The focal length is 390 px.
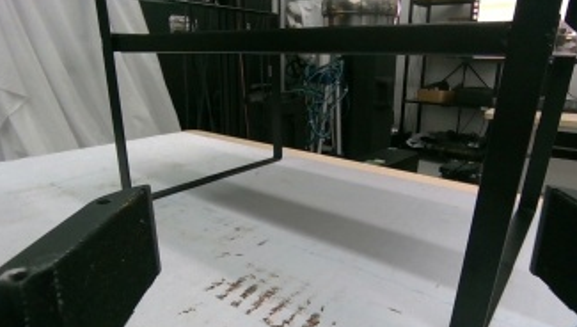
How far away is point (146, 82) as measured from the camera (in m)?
1.94

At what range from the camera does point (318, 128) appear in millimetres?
2421

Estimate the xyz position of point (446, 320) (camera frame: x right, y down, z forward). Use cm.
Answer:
(8.5, 8.4, 19.9)

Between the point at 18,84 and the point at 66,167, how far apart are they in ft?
4.54

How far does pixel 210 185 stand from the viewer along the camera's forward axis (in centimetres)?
41.8

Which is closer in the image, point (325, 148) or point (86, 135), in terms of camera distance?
point (86, 135)

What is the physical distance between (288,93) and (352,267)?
202.5 cm

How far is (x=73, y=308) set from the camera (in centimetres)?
6.2

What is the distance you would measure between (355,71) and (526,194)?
2.20 meters

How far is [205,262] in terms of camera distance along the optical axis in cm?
26.3

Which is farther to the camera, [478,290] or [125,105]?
[125,105]

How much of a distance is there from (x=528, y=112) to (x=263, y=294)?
166 millimetres

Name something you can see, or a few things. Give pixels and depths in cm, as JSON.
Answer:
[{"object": "canister", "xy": [363, 2], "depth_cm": 19.7}, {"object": "shelf leg", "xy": [508, 160], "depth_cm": 14.9}]

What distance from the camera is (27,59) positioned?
159.5cm

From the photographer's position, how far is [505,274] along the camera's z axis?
9.43 inches

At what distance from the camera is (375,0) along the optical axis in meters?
0.20

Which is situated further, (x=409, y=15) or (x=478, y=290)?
(x=409, y=15)

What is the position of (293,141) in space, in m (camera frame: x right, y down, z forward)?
(0.035, -0.126, 2.231)
